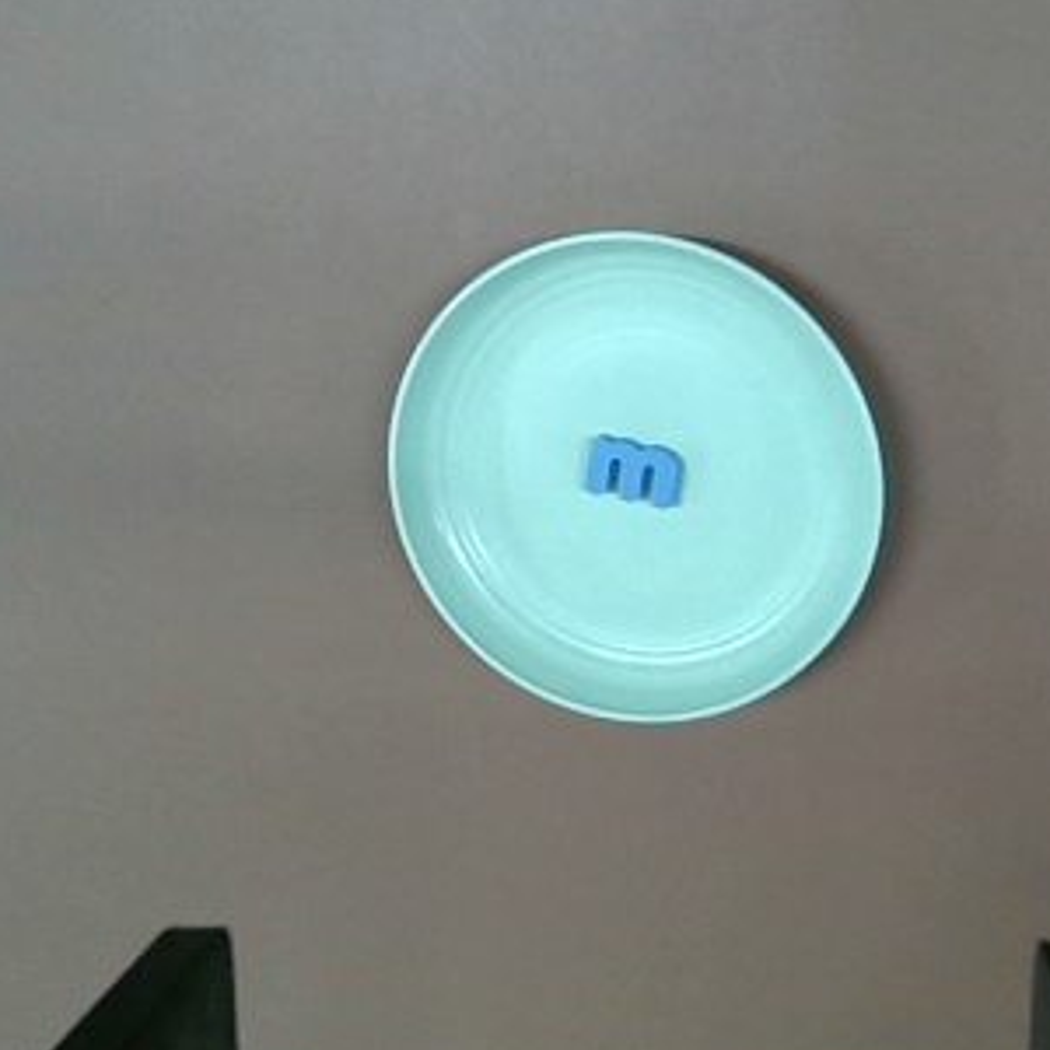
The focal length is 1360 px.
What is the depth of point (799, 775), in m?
0.582
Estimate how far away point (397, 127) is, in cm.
53.7
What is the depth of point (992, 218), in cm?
50.5
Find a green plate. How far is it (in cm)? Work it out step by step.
Position in the image: (484, 568)
Endpoints: (390, 477), (883, 477)
Size in the image = 883 - 390 = 493 px
Physical size ≈ 20.0 cm
Depth = focal length * physical size / size in the image = 1360 * 20.0 / 493 = 55.2 cm
